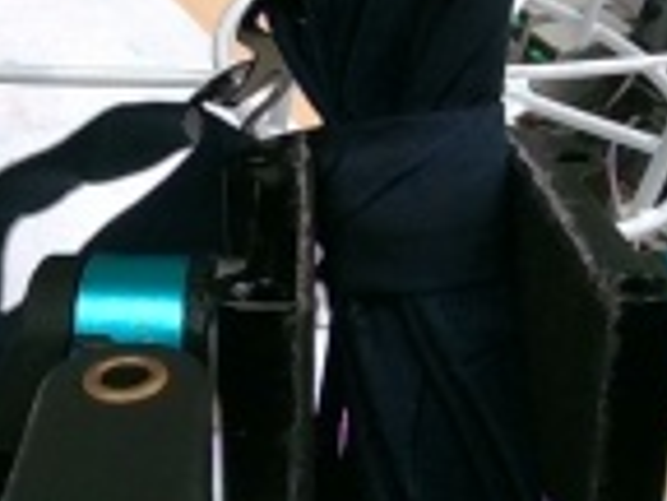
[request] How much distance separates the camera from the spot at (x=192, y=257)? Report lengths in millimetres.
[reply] 87 millimetres
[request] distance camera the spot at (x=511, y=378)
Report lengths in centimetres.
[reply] 9.6 centimetres
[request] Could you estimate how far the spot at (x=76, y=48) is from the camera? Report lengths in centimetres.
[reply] 54.0 centimetres
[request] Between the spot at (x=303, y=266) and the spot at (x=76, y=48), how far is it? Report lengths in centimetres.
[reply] 48.9 centimetres
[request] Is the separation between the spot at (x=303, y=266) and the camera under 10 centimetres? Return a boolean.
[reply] True
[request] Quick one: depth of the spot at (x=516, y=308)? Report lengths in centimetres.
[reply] 9.8 centimetres
